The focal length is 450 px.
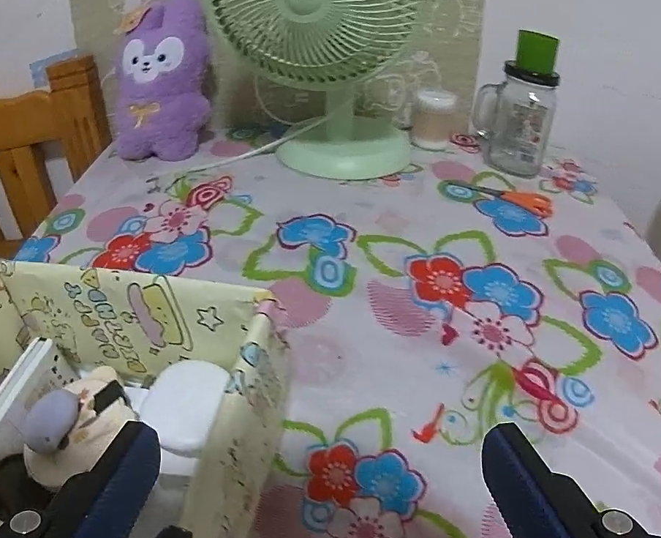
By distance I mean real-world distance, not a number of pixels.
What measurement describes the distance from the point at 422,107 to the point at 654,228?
0.581 meters

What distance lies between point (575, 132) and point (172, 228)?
62.6 cm

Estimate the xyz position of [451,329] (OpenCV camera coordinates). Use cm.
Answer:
(8.5, 4.1, 30.7)

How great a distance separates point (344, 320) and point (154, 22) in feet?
1.561

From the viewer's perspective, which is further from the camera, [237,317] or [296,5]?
[296,5]

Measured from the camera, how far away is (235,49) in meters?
0.425

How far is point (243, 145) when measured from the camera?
1.921 ft

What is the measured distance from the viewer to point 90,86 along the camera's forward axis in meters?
0.554

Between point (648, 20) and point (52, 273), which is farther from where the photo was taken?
point (648, 20)

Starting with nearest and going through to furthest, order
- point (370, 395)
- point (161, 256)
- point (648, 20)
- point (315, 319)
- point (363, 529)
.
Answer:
point (363, 529) → point (370, 395) → point (315, 319) → point (161, 256) → point (648, 20)

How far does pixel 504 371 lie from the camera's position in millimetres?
293

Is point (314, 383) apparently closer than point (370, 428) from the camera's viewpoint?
No

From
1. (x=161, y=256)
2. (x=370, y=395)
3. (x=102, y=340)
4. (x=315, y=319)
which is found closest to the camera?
(x=102, y=340)

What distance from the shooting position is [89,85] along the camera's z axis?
1.807ft

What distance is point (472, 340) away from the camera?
0.301m

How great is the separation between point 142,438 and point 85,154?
646 millimetres

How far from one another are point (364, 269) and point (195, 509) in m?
0.273

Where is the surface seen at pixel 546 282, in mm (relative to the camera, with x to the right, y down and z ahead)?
(194, 9, 373)

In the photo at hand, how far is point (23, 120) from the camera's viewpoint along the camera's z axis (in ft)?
1.843

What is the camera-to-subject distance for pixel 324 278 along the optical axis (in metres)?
0.365

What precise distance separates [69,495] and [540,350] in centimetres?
31.9

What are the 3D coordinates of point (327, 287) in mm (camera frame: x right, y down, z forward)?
(-2, 14, 356)

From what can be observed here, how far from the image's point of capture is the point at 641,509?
0.203m
